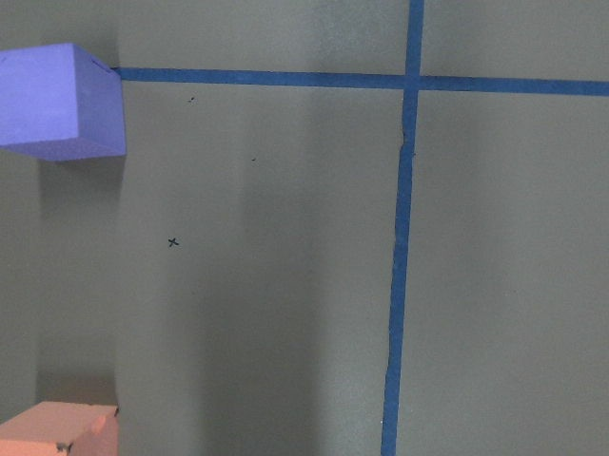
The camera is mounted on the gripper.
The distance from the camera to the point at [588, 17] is 0.31 m.
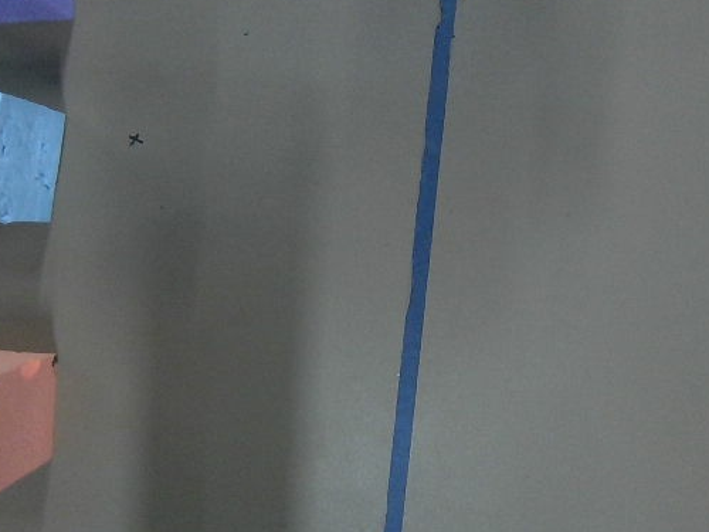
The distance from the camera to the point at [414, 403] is 0.37 m.
